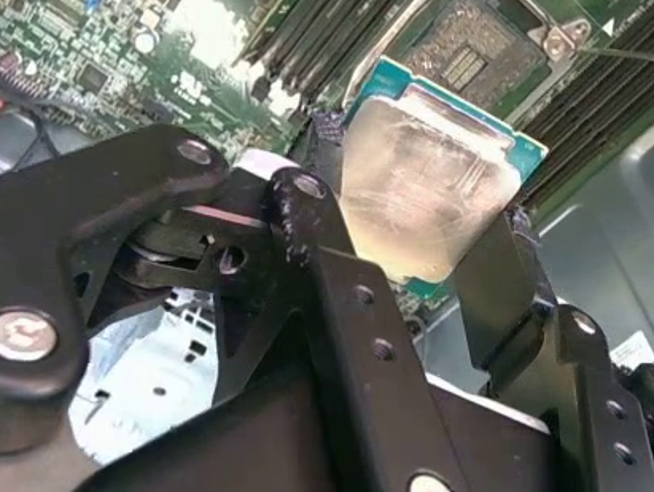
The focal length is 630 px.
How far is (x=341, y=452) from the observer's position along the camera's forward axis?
0.221 feet

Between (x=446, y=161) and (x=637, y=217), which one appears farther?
(x=637, y=217)

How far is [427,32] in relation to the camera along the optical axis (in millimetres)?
276

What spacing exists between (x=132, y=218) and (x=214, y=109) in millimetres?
229

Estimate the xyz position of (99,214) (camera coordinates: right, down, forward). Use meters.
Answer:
(-0.029, -0.004, 0.083)

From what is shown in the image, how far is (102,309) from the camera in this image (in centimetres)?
9.6

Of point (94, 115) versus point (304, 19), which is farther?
point (94, 115)

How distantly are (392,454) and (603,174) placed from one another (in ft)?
0.929

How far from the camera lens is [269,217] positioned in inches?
4.29

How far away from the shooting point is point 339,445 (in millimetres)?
68

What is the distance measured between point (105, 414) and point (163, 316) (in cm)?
6.8

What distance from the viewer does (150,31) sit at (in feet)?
0.941

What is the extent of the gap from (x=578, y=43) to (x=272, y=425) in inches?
10.28

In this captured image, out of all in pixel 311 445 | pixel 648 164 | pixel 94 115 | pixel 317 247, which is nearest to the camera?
pixel 311 445

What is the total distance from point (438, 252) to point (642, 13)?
0.188m

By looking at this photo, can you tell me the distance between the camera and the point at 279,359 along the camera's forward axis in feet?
0.314

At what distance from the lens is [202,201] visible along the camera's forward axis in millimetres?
103

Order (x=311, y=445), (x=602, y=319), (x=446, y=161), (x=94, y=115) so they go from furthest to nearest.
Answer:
(x=94, y=115)
(x=602, y=319)
(x=446, y=161)
(x=311, y=445)

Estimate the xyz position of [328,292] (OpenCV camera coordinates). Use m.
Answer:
(0.000, 0.006, 0.084)

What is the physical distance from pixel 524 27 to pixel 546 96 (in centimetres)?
3.7

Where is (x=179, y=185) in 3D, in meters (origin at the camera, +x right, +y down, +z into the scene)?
(-0.022, -0.009, 0.097)

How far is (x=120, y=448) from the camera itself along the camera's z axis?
329mm

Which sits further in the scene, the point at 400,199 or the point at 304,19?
the point at 304,19
